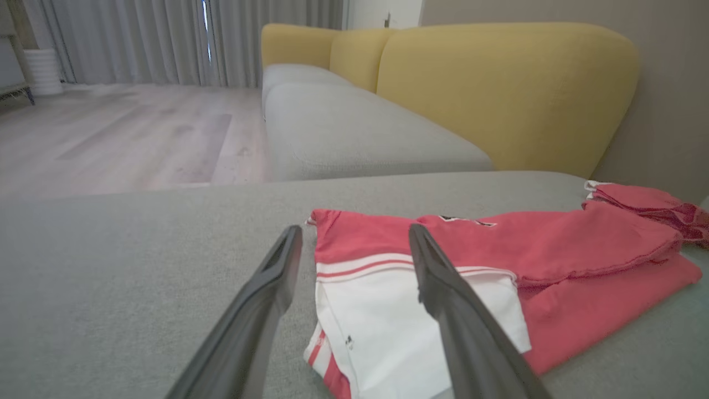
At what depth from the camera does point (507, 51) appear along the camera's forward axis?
718 mm

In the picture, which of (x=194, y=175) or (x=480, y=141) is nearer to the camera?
(x=480, y=141)

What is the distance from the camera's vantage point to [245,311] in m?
0.067

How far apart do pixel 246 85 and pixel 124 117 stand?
1.649m

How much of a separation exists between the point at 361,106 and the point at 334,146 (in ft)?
1.401

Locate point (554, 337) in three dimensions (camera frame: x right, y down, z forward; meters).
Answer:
(0.145, 0.090, 0.190)

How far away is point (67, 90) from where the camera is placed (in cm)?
236.0

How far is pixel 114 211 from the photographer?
0.946ft

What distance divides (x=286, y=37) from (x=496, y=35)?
210.2cm

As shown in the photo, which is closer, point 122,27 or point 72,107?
point 72,107

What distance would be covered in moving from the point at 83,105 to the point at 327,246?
9.372 ft

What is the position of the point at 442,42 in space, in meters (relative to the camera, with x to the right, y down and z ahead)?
(0.329, -0.625, 0.980)

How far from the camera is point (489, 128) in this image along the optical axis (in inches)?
30.74

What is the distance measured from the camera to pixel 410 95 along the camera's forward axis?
1198 millimetres

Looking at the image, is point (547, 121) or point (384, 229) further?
point (547, 121)

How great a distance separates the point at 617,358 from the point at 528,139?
627 millimetres

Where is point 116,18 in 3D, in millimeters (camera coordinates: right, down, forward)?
(-2348, -1928, 2525)

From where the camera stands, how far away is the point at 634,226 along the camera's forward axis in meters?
0.314

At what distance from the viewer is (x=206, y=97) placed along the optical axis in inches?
99.83

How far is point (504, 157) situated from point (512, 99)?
153 millimetres

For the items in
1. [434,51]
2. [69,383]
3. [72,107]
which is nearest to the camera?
[69,383]

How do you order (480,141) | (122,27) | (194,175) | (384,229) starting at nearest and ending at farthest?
(384,229), (480,141), (194,175), (122,27)

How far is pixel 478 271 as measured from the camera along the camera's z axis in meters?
0.209
